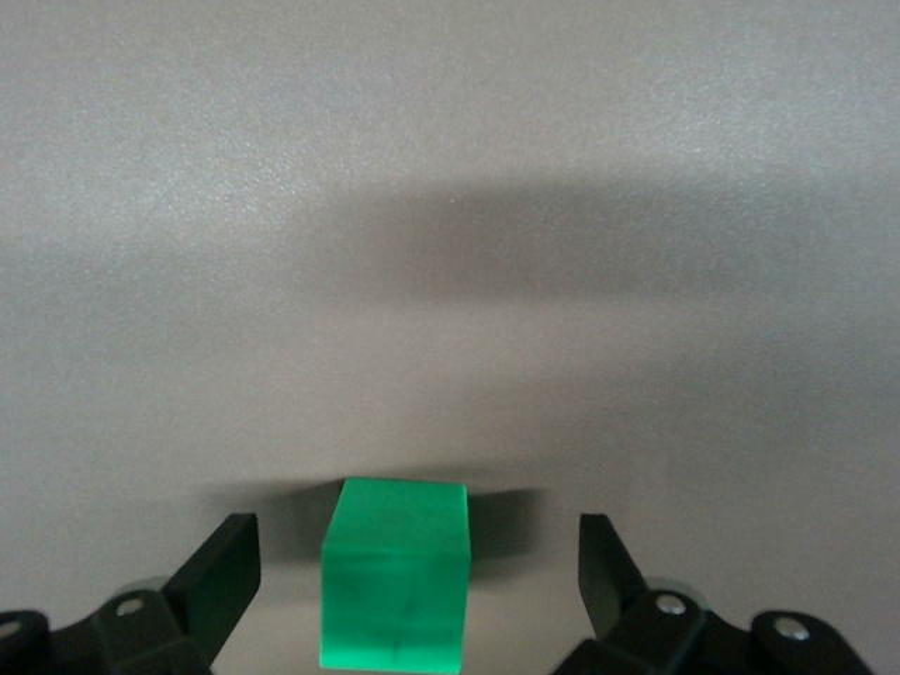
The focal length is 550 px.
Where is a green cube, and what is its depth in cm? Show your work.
Pixel: (395, 551)
Endpoints: (323, 572), (467, 579)
Apparent size = √((467 − 323)² + (579 − 572)²) = 144 px
True size ≈ 3.3 cm
Distance = focal length × true size / apparent size = 550 × 3.3 / 144 = 12.6 cm
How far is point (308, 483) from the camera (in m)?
0.156
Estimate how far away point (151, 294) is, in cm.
14.3
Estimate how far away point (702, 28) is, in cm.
13.0
